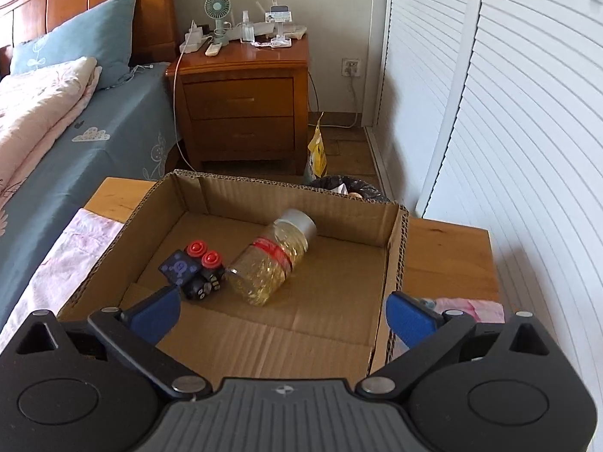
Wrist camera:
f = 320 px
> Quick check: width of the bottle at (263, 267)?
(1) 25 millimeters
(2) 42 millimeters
2
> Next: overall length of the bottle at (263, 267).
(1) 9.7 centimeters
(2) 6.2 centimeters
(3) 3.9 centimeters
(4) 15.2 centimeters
1
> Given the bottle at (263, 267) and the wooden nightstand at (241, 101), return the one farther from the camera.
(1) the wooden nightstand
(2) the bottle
1
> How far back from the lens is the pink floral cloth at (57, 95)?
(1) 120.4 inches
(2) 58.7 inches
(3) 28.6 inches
3
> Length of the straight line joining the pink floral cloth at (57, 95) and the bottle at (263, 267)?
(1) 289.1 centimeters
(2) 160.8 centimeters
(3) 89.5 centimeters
3
